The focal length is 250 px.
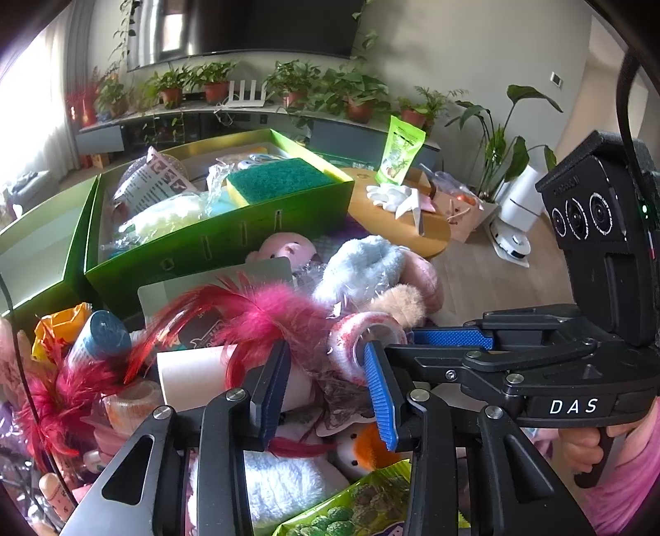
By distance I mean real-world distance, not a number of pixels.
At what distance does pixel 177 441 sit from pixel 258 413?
0.03 m

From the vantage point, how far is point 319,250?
0.27m

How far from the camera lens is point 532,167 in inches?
39.87

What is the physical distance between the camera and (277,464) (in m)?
0.09

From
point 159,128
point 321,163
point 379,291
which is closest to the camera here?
point 379,291

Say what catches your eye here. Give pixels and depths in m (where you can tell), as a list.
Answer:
- green box (215, 243): 0.199 m
- white paper tube (194, 371): 0.094 m
- green sponge (280, 177): 0.237 m
- green snack bag (355, 511)
- pink feather toy (264, 309): 0.121 m

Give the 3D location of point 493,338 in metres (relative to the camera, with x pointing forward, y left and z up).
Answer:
(0.119, -0.093, -0.032)

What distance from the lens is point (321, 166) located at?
28.2 cm

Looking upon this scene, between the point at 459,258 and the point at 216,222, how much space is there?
4.192 ft

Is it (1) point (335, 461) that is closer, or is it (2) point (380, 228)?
(1) point (335, 461)

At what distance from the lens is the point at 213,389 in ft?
0.30

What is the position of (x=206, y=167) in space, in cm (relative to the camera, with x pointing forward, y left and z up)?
(32.1, 18.1, 17.1)

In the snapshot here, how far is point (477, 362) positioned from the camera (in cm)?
8.5

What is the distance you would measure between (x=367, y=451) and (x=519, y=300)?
1438mm

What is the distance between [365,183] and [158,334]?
63.3 cm

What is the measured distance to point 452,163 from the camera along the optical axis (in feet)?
4.42

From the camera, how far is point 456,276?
1.11 m

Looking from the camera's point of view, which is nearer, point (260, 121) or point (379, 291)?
point (379, 291)
